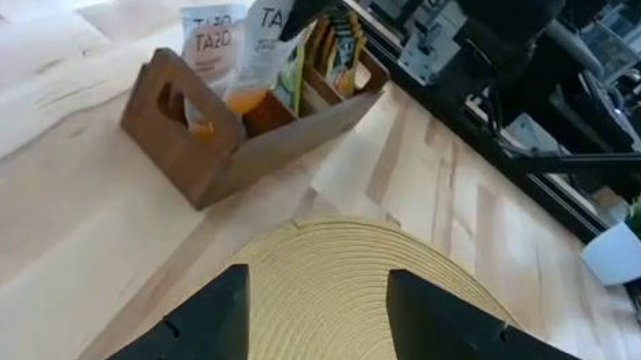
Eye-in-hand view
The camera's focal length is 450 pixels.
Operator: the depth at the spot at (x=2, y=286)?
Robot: Approx. 0.174 m
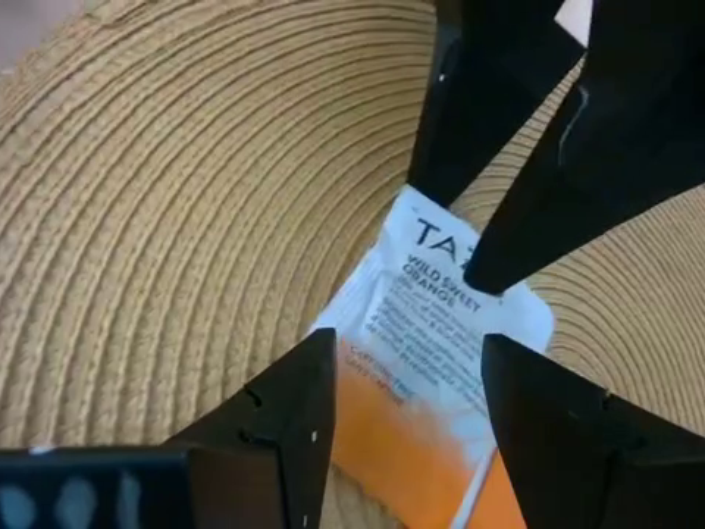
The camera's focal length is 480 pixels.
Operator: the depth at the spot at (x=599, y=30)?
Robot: Approx. 0.085 m
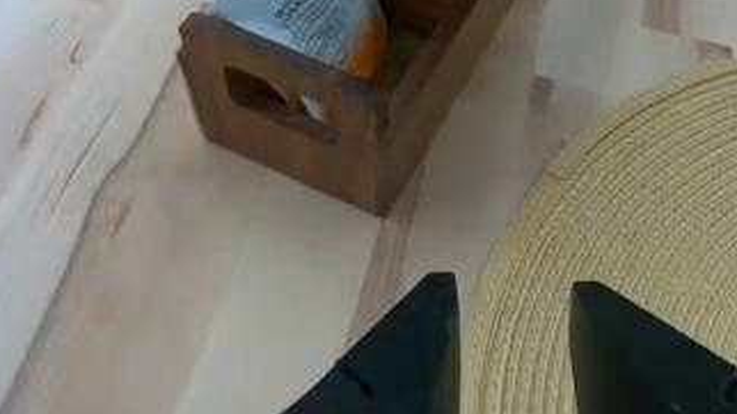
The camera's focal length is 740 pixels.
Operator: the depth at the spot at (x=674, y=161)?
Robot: Approx. 0.285 m
